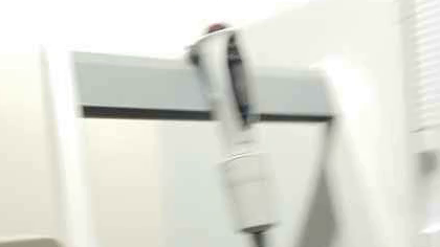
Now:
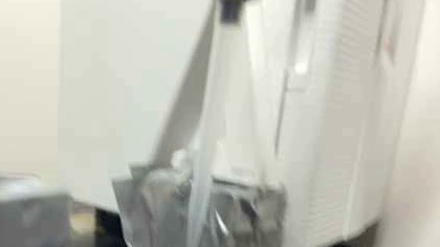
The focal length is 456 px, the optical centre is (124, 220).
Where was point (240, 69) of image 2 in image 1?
[365, 238]
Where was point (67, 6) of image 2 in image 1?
[168, 173]
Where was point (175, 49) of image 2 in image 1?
[283, 212]
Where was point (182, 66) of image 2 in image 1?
[294, 228]
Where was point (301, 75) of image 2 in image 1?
[435, 237]
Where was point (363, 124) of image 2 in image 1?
out of view
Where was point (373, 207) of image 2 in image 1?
out of view
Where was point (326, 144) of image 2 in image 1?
out of view
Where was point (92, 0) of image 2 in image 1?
[192, 167]
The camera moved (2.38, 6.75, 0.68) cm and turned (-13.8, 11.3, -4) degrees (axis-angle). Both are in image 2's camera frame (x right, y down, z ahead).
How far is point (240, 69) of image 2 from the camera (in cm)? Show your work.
In image 1: (365, 238)
Lens distortion: small
Corrected for the turn = (365, 238) rotated by (13.8, -11.3, 4) degrees = (264, 142)
Disparity in y = 142 − 69 = 73 px
Pixels from centre = 142 − 220 = -78 px
Depth = (focal length × move down − pixels from centre × move ahead) ÷ disparity = (456 × 6.75 − (-78) × 0.68) ÷ 73 = (3078 − (-53.04)) ÷ 73 = 3131.04 ÷ 73 = 42.9 cm
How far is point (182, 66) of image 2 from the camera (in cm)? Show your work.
In image 1: (294, 228)
Lens distortion: small
Corrected for the turn = (294, 228) rotated by (13.8, -11.3, 4) degrees = (202, 127)
Disparity in y = 127 − 66 = 61 px
Pixels from centre = 127 − 220 = -93 px
Depth = (focal length × move down − pixels from centre × move ahead) ÷ disparity = (456 × 6.75 − (-93) × 0.68) ÷ 61 = (3078 − (-63.24)) ÷ 61 = 3141.24 ÷ 61 = 51.5 cm
